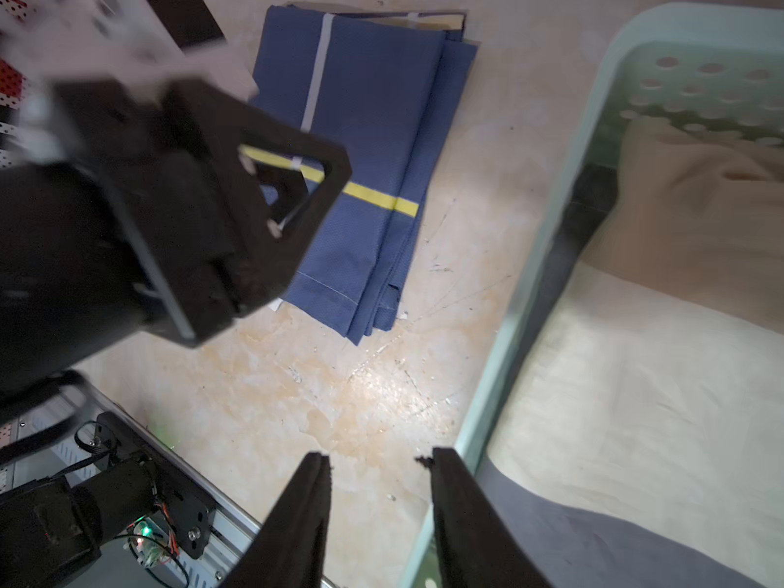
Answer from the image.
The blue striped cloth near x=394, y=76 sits 246 millimetres from the gripper's fingertips.
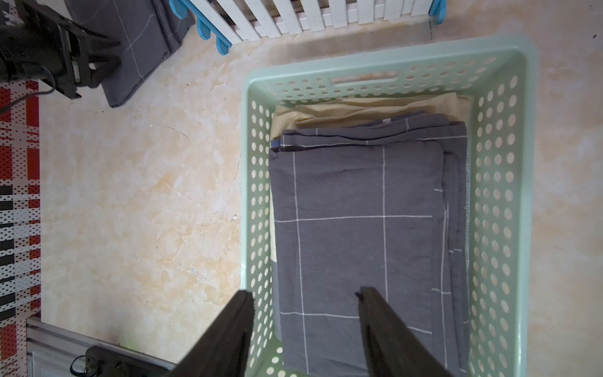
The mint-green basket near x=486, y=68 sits 246 millimetres from the gripper's fingertips.
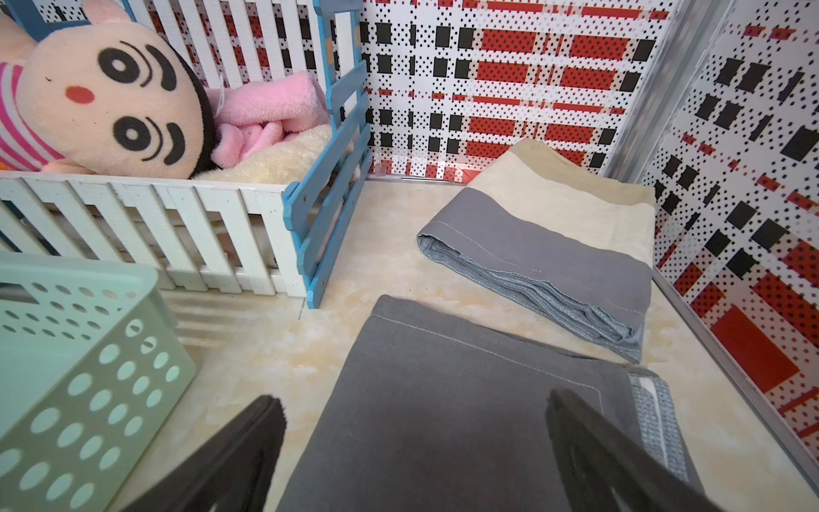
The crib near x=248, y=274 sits 216 millimetres from the gripper's fingertips.
